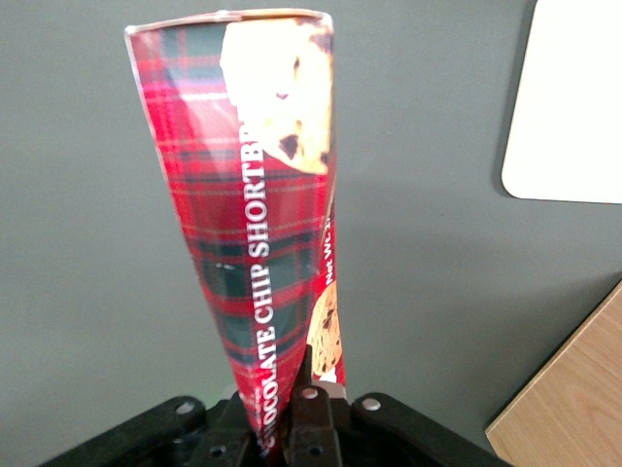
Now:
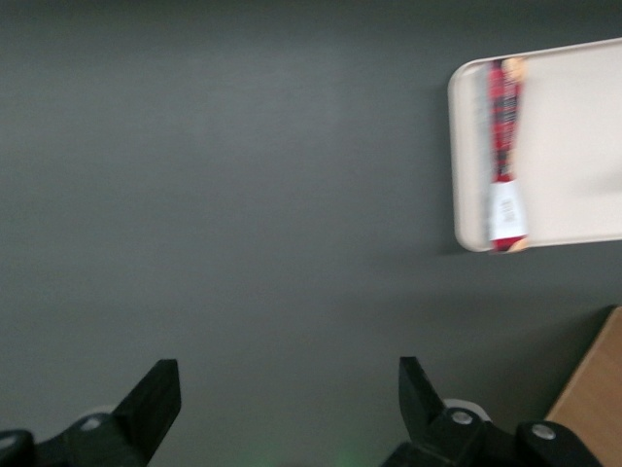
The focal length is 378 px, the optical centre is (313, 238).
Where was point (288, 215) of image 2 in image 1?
hidden
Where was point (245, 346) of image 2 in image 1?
hidden
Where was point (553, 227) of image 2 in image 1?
[598, 182]
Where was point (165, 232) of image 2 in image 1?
hidden
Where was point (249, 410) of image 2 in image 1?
hidden
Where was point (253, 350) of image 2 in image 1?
hidden
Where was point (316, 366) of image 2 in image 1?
hidden
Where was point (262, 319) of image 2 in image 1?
hidden
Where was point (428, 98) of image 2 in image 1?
[508, 13]
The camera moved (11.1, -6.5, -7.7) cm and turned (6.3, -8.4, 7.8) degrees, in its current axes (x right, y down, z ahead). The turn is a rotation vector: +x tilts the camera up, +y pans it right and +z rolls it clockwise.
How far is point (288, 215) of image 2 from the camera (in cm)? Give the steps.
Match in image 1: hidden, so can't triangulate
Depth by eye ≈ 59.4 cm
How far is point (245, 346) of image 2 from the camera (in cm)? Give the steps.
Match in image 1: hidden, so can't triangulate
Depth by eye ≈ 65.0 cm
